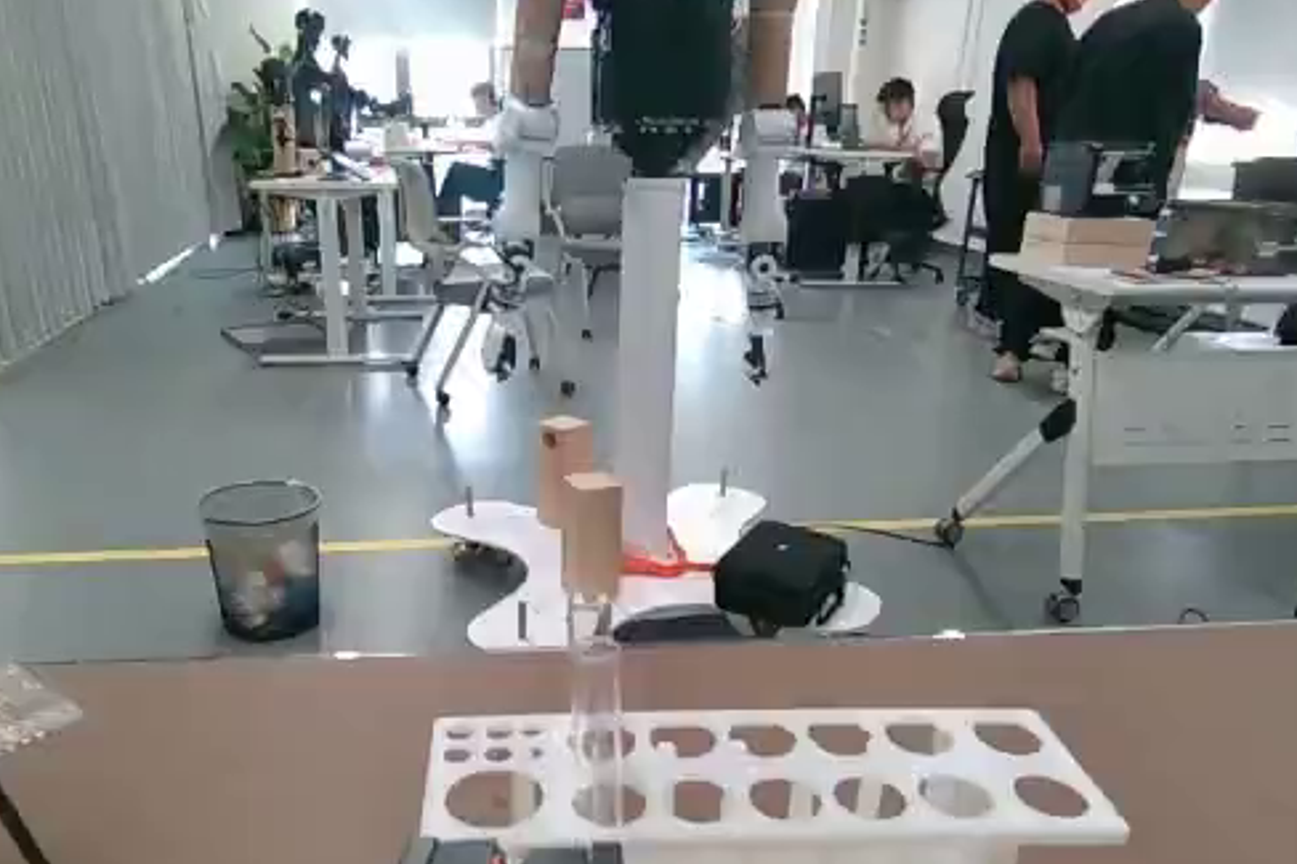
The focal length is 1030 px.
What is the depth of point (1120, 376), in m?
2.22
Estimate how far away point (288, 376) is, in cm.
423.4
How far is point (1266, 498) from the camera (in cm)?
307.9
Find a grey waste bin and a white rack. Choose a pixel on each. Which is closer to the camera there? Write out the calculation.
Grey waste bin: pixel (261, 522), depth ≈ 209.6 cm
White rack: pixel (817, 854), depth ≈ 32.8 cm
Depths: 32.8 < 209.6
Answer: white rack
